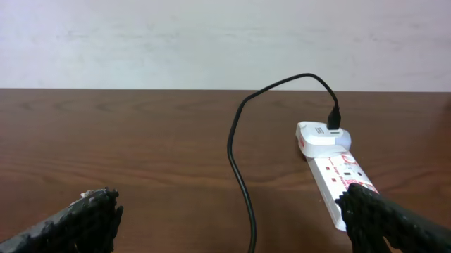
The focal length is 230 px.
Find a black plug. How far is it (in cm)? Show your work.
Pixel: (334, 119)
Opposite edges: (334, 106), (334, 129)
Span in the image = 129 − 106 = 23 px
True span ≈ 3.5 cm
Depth = focal length × true span ÷ span in the image = 230 × 3.5 ÷ 23 = 35.0 cm
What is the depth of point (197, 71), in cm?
60.1
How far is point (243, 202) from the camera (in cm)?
29.9
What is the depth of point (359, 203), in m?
0.078
